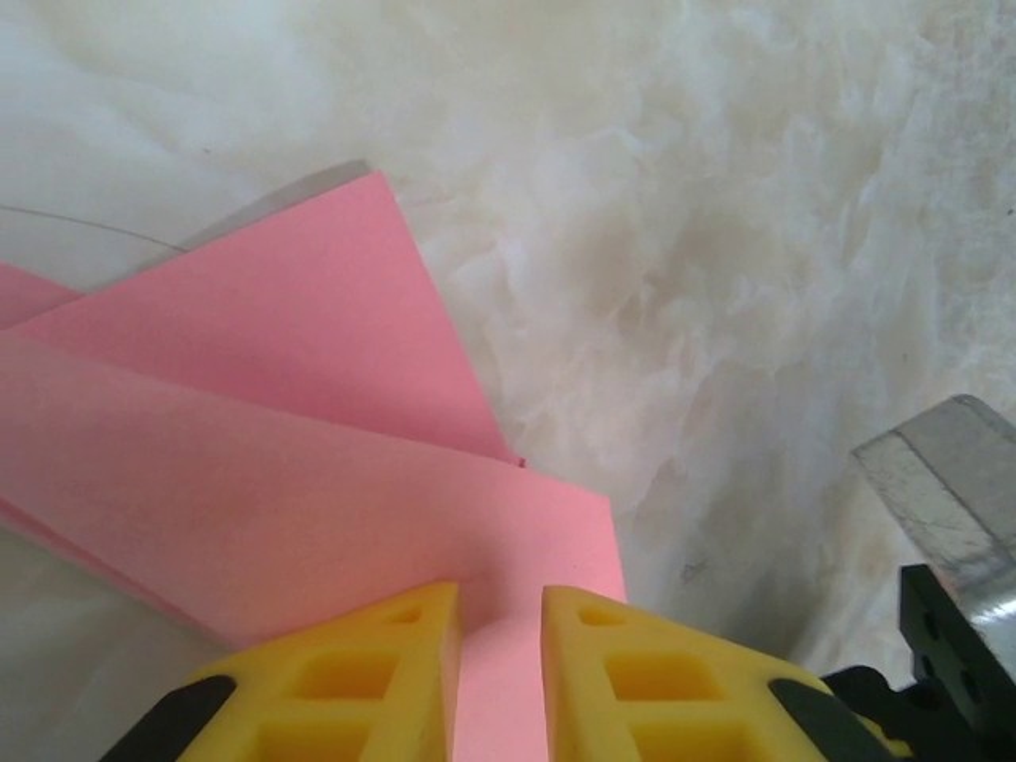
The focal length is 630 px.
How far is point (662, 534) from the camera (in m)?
0.150
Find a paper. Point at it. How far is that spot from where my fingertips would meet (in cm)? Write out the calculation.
Where the fingertips would meet: pixel (503, 614), depth ≈ 9.4 cm
Paper: pixel (199, 472), depth ≈ 8.3 cm
Forward = object depth − fingertip depth = 8.3 − 9.4 = -1.1 cm
Right of the fingertips ≈ -4.1 cm
Down from the fingertips ≈ -2.3 cm
Straight-line distance = √(forward² + right² + down²) = √((-1.1)² + (-4.1)² + (-2.3)²) = 4.8 cm
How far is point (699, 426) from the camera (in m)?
0.157
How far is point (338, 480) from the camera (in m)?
0.093
